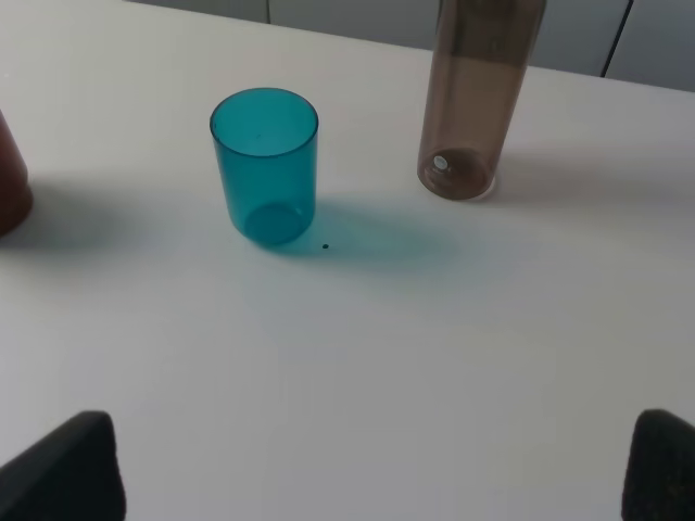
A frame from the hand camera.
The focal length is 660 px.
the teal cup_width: 0.064 meters.
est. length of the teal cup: 0.111 meters.
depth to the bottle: 0.446 meters.
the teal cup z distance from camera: 0.412 meters.
